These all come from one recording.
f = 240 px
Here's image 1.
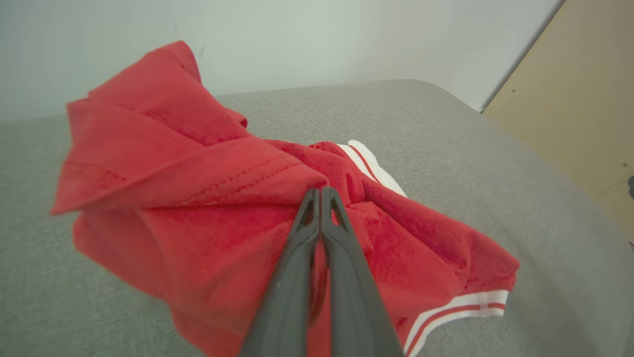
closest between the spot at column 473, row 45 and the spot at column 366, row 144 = spot at column 366, row 144
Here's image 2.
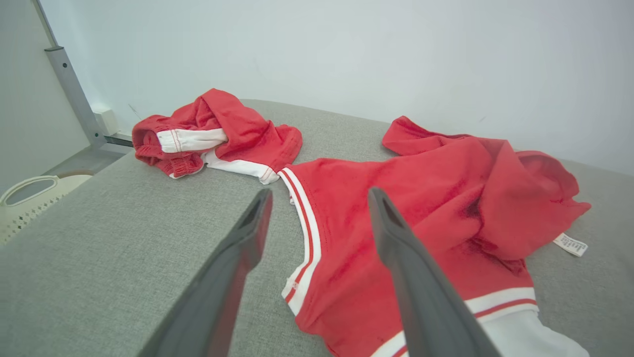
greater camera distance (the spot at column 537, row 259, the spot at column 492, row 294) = spot at column 537, row 259
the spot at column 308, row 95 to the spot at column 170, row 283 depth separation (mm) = 453
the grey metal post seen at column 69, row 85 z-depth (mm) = 667
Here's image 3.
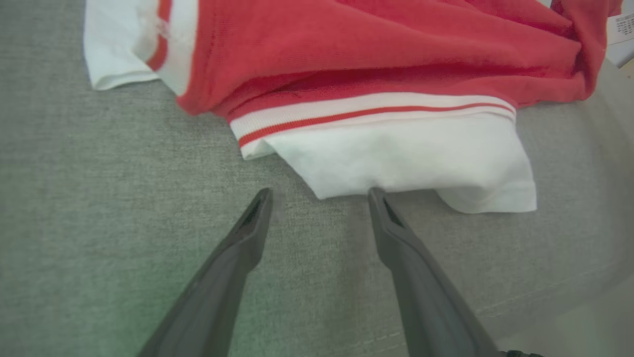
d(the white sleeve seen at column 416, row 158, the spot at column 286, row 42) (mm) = 75
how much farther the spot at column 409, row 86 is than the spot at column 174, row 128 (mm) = 32
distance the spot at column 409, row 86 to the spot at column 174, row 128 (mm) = 119
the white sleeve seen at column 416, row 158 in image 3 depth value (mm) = 111
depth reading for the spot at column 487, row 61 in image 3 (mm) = 144
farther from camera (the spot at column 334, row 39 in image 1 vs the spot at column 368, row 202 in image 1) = spot at column 334, row 39 in image 1
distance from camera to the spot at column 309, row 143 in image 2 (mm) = 364
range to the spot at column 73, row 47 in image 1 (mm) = 306
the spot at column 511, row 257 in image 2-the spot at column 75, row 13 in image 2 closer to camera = spot at column 511, row 257 in image 2
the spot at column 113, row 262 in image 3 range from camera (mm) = 87
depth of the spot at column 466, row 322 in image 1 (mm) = 192
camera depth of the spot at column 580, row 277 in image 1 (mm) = 261
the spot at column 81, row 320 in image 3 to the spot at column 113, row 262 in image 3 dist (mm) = 23
